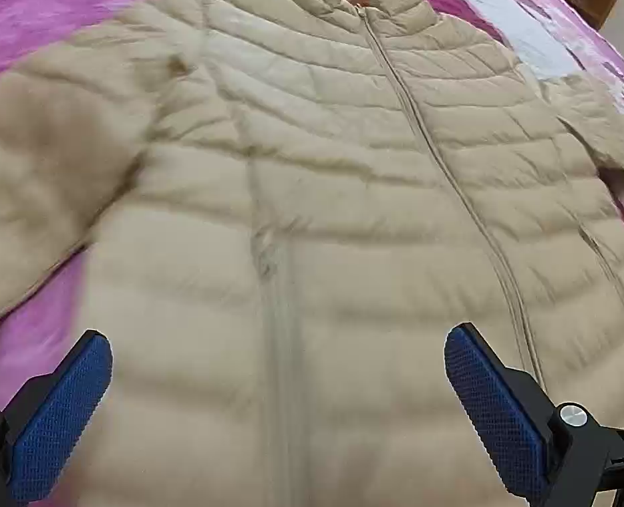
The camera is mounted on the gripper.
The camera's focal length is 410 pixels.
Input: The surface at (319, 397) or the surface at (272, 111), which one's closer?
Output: surface at (319, 397)
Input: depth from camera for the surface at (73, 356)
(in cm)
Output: 8.4
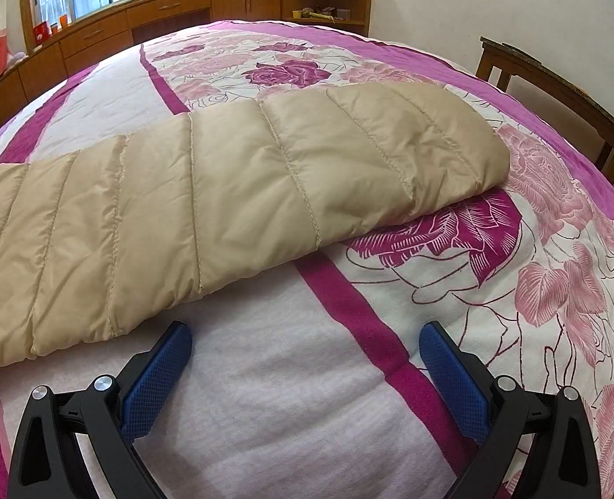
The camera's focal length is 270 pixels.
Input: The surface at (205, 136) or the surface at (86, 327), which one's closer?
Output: surface at (86, 327)
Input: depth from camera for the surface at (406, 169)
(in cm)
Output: 12.0
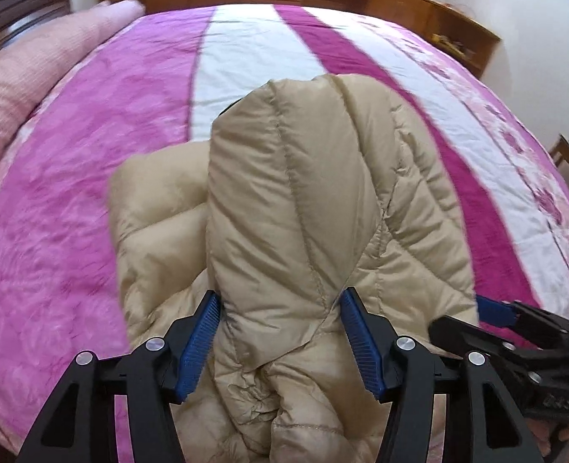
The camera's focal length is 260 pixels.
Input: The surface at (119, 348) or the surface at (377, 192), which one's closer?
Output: surface at (377, 192)
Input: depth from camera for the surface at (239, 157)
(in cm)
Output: 11.8
